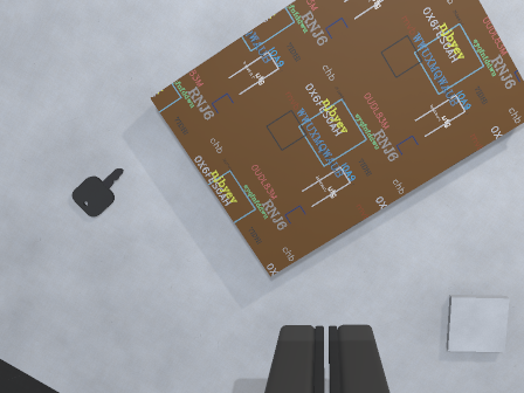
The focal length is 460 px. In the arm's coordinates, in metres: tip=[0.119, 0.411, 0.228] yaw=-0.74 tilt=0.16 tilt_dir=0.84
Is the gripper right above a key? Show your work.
Key: at (96, 193)
Spot straight below the gripper: (324, 185)
Gap right in the picture ~ -0.180 m
Gap up in the picture ~ -0.007 m
Picture right, in the arm's axes = (cos(yaw), sin(yaw)) = (cos(-0.74), sin(-0.74)) = (0.738, -0.674)
Picture up, in the arm's axes = (-sin(yaw), cos(yaw)) = (0.674, 0.738)
Move = gap right * picture right + gap up * picture up = -0.180 * (0.738, -0.674) + (-0.007) * (0.674, 0.738) = (-0.138, 0.116) m
Target = tip + move = (0.119, 0.411) + (-0.138, 0.116) = (-0.019, 0.527) m
Length of the move = sqrt((-0.138)**2 + 0.116**2) = 0.180 m
Lined up (within 0.02 m)? 0.180 >= 0.02, so no
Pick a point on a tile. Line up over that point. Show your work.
Tile: at (477, 323)
Spot straight below the gripper: (324, 185)
Gap right in the picture ~ 0.124 m
Gap up in the picture ~ -0.116 m
Picture right, in the arm's axes = (cos(yaw), sin(yaw)) = (cos(-0.74), sin(-0.74)) = (0.738, -0.674)
Picture up, in the arm's axes = (-sin(yaw), cos(yaw)) = (0.674, 0.738)
Move = gap right * picture right + gap up * picture up = 0.124 * (0.738, -0.674) + (-0.116) * (0.674, 0.738) = (0.013, -0.169) m
Target = tip + move = (0.119, 0.411) + (0.013, -0.169) = (0.132, 0.242) m
Length of the move = sqrt(0.013**2 + (-0.169)**2) = 0.169 m
Already lined up (within 0.02 m)? 0.169 >= 0.02, so no
